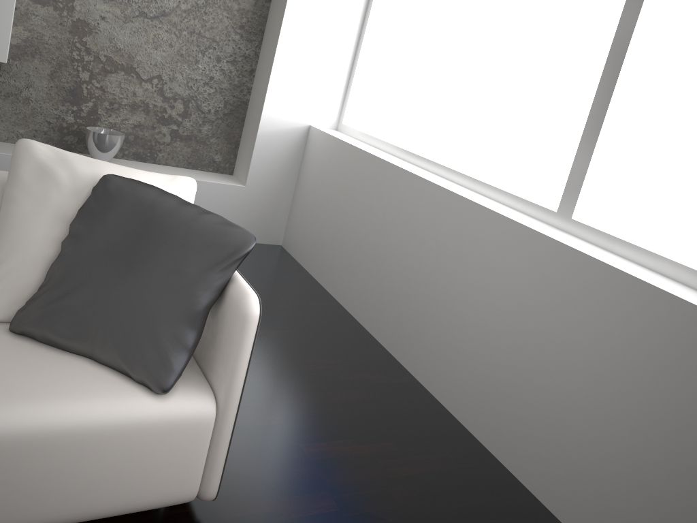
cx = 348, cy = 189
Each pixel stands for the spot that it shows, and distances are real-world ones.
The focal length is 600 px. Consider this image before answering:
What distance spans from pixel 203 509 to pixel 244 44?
9.77 feet

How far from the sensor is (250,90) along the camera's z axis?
4.09 meters

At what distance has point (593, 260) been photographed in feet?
6.67

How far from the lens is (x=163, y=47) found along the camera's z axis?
12.3ft

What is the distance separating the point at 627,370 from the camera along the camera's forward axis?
1.88 m

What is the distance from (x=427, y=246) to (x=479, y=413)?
30.2 inches

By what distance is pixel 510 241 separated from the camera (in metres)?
2.37

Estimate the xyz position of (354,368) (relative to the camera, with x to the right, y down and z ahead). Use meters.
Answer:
(0.03, 0.81, 2.71)

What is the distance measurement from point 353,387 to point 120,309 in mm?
1269

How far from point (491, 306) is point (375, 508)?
2.97ft

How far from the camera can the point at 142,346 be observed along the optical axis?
1.52m

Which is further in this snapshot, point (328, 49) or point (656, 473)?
point (328, 49)

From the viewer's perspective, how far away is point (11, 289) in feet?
5.43

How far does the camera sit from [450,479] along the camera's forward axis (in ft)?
6.85

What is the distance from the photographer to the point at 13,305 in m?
1.65

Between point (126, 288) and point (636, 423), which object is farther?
point (636, 423)

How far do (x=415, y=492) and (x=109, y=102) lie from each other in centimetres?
287

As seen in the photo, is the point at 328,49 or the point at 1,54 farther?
the point at 328,49

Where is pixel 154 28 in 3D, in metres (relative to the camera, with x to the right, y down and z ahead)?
(-1.20, -0.99, 3.70)

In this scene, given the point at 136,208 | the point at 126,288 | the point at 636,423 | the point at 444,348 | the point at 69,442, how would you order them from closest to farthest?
1. the point at 69,442
2. the point at 126,288
3. the point at 136,208
4. the point at 636,423
5. the point at 444,348

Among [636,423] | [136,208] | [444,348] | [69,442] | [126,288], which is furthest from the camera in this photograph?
[444,348]

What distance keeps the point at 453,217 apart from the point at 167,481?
1610 millimetres

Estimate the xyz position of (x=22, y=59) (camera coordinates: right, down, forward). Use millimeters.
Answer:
(-1862, -743, 3426)
